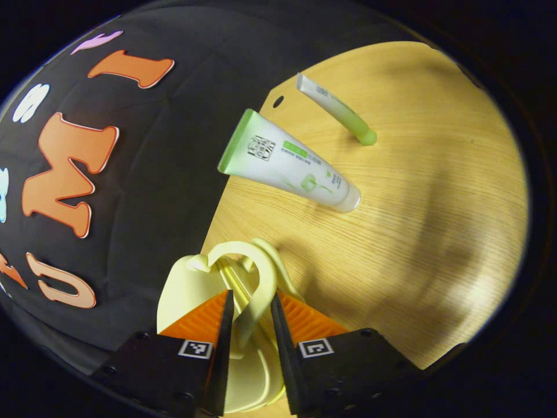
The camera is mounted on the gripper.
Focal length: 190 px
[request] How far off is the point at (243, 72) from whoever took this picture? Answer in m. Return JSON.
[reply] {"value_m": 0.416}
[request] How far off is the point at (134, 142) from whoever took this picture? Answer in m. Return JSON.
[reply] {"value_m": 0.324}
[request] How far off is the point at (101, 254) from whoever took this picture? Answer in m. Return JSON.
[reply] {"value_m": 0.320}
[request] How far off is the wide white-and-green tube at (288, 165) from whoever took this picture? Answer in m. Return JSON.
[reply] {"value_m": 0.136}
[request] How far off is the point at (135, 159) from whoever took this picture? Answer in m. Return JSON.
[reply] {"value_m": 0.340}
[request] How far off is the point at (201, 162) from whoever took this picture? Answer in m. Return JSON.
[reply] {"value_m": 0.450}
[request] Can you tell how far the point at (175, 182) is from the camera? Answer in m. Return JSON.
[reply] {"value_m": 0.421}
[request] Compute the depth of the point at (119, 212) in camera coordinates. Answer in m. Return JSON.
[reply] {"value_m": 0.342}
